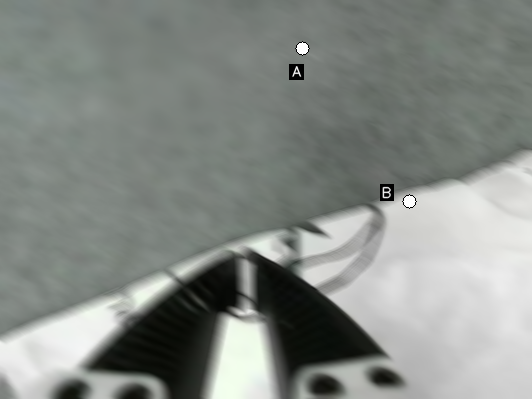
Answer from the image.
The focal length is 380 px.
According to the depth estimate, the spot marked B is 23.7 centimeters from the camera.
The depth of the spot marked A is 25.0 centimeters.
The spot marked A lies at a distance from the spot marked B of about 12.1 centimeters.
